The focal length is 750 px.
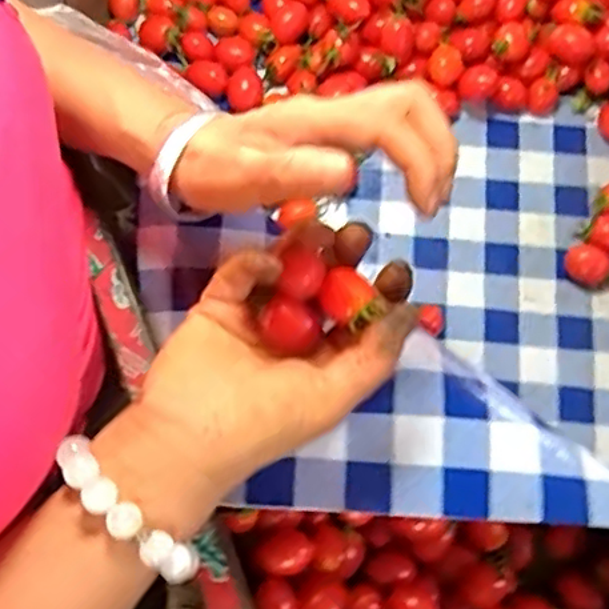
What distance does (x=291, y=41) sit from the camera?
0.552 metres

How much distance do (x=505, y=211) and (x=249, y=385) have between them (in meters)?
0.291

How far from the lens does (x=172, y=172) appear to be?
34.9 centimetres

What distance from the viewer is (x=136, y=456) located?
314mm

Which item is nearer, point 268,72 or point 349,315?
point 349,315

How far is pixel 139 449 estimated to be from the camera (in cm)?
31.5

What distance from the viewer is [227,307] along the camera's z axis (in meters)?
0.351

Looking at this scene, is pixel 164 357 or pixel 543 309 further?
pixel 543 309

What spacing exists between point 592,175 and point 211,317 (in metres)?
0.332

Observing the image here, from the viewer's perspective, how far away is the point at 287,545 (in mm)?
396

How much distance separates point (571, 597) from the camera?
442 mm

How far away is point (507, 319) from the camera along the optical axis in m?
0.516

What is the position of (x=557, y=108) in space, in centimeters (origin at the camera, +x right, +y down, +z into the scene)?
(19.1, -14.8, 56.7)

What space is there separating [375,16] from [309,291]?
28.8 cm

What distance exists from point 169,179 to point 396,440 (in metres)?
0.172

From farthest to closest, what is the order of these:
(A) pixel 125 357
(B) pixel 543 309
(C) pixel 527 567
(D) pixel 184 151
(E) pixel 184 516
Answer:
(B) pixel 543 309 → (C) pixel 527 567 → (A) pixel 125 357 → (D) pixel 184 151 → (E) pixel 184 516

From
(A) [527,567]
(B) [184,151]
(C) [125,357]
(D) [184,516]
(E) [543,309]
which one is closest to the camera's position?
(D) [184,516]

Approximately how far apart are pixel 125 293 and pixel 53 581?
162 millimetres

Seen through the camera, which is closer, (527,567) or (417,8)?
(527,567)

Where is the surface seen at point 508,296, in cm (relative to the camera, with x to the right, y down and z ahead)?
(14.1, -0.5, 51.8)

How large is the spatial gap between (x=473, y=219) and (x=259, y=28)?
0.698 ft

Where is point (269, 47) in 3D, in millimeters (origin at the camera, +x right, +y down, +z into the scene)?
(-26, -189, 551)

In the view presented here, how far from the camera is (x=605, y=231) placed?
0.509 m
